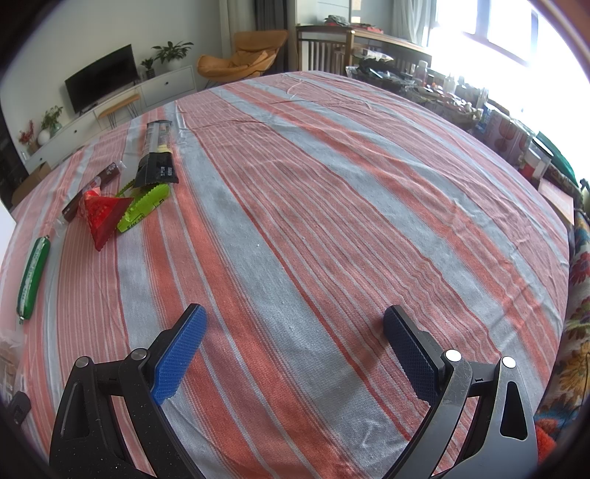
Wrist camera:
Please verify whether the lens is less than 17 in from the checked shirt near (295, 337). Not in this picture.
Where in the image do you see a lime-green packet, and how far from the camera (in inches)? (144, 206), 6.4 in
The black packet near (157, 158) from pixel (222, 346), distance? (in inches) About 7.4 in.
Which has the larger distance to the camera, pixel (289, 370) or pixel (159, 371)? Pixel (289, 370).
